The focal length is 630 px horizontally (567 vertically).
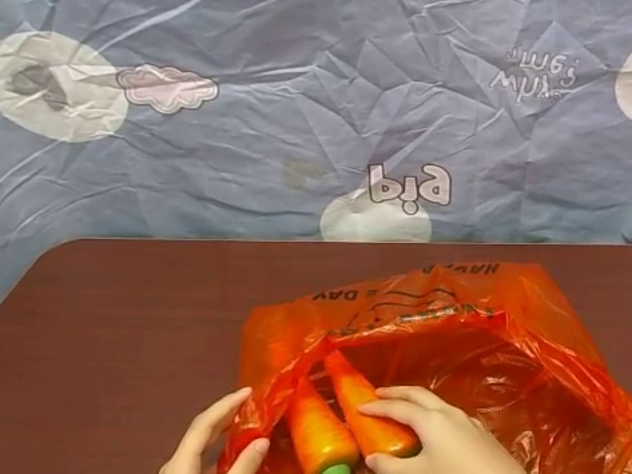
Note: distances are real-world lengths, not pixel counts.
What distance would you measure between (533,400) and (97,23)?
54.7cm

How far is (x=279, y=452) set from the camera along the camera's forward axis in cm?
53.4

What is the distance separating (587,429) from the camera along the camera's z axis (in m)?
0.484

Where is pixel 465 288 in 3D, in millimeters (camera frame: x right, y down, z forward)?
(129, 50, 536)

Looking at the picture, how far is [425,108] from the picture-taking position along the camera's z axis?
65.0 centimetres

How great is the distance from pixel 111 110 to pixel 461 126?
1.194 ft

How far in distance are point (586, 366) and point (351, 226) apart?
411mm

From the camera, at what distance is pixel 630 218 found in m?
0.712

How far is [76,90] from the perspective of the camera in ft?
2.288

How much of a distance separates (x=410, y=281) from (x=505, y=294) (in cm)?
9.2

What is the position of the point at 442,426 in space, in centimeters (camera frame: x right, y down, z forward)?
(8.4, 14.1, 41.4)

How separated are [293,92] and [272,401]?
0.351 m

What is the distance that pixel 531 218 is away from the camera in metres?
0.750

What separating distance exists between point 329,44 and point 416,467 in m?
0.426

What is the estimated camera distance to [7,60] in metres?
0.679

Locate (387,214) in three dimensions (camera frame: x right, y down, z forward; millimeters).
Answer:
(87, -30, 768)

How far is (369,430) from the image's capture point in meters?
0.475

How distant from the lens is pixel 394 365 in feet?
1.859
